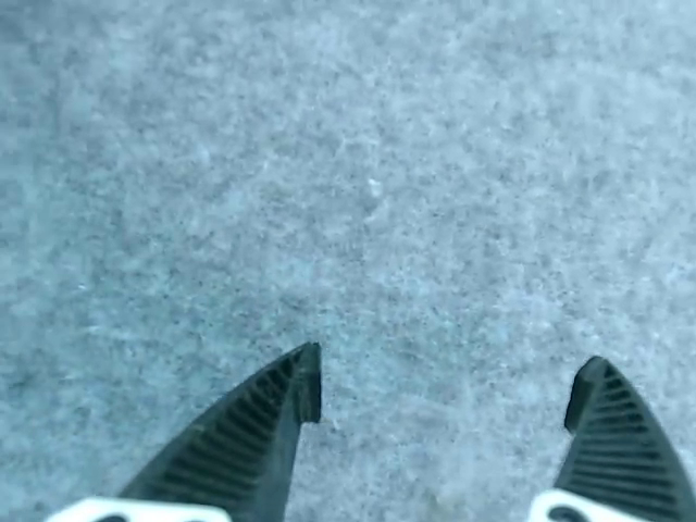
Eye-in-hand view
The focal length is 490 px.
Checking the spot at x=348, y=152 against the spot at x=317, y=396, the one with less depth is the spot at x=317, y=396.
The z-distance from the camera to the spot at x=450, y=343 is 13.6 centimeters.
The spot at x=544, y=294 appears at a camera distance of 14.1 centimeters.
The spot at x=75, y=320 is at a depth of 12.4 centimeters.
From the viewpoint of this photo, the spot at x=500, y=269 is 14.1 centimeters away.
